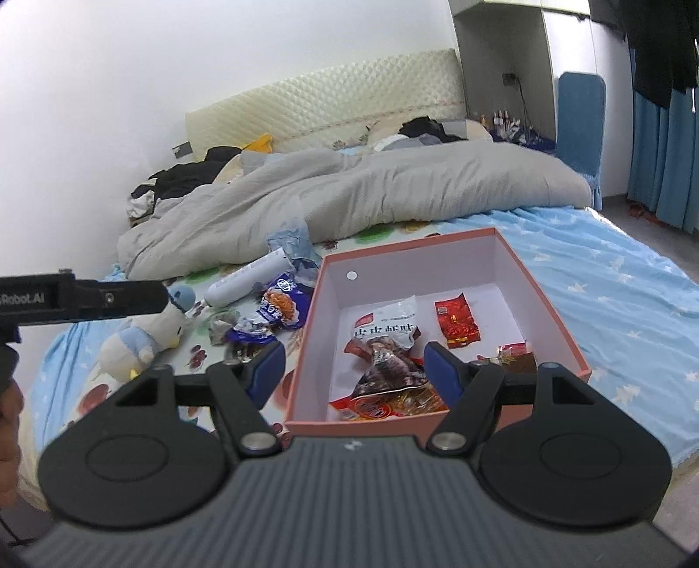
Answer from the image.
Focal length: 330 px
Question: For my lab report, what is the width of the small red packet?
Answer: 5.6 cm.

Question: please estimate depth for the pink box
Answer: 43.2 cm.

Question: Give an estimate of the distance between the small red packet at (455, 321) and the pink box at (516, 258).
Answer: 13.9 cm.

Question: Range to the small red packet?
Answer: 49.2 cm.

